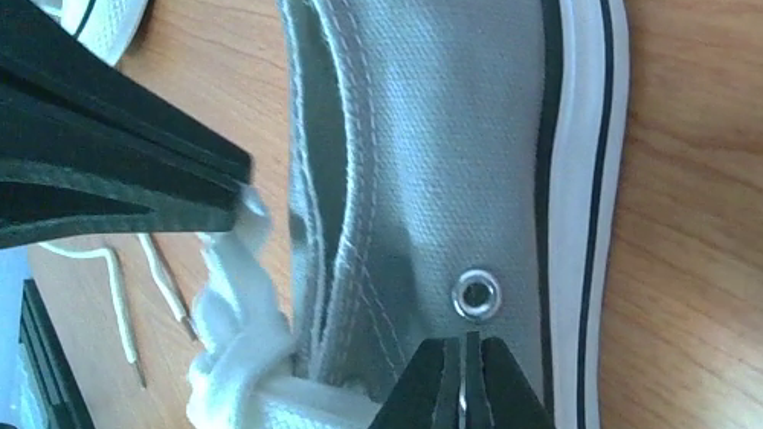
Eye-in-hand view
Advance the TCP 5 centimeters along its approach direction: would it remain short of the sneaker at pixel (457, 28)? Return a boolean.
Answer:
false
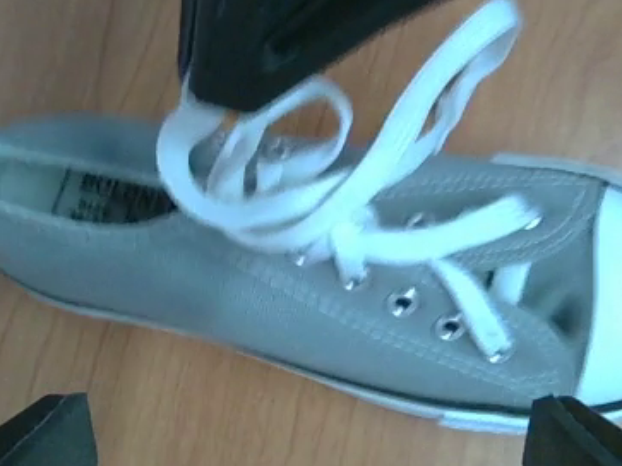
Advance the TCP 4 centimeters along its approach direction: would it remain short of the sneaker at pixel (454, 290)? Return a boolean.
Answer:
true
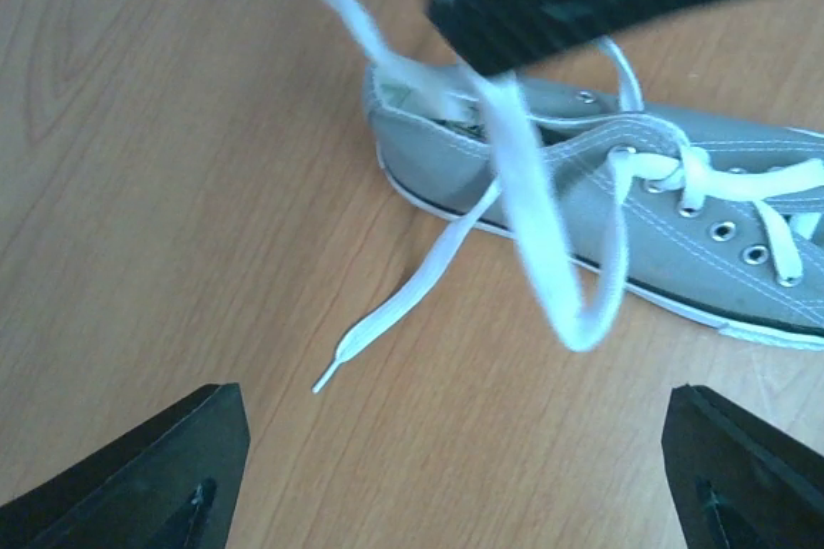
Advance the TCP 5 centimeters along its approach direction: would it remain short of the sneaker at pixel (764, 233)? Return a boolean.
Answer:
true
